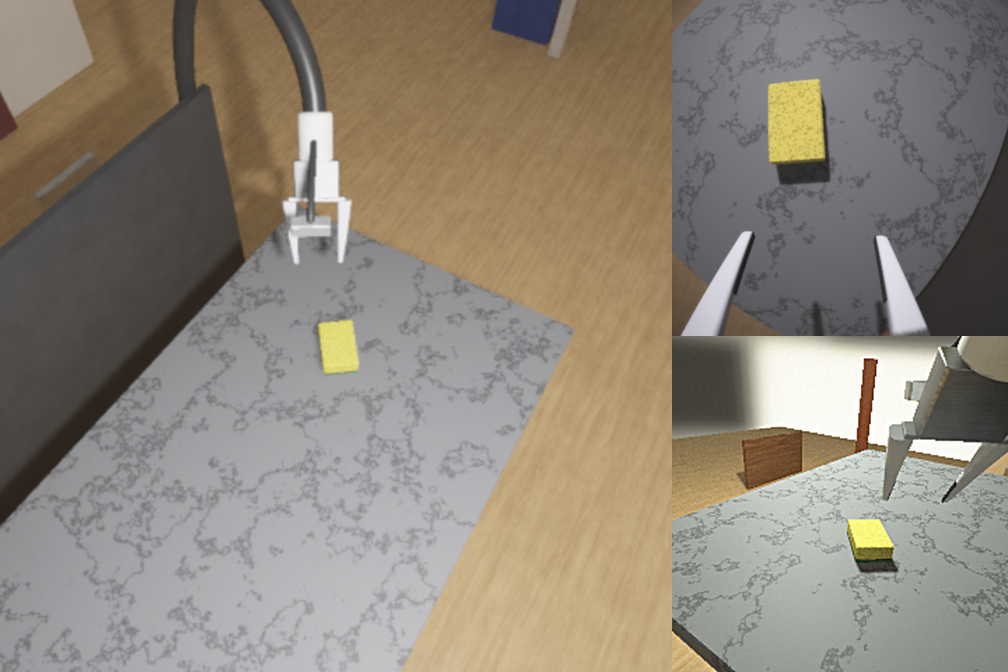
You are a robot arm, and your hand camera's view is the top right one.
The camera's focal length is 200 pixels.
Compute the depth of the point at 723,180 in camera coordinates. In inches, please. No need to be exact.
10 inches
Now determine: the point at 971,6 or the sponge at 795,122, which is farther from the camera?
The point at 971,6
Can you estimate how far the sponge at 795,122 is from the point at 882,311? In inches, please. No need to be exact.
12 inches
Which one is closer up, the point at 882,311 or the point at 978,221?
The point at 882,311
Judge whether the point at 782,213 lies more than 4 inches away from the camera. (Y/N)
Y
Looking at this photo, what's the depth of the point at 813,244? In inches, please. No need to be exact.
10 inches
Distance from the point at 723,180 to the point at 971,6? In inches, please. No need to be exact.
24 inches
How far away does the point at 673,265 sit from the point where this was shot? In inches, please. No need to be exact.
36 inches
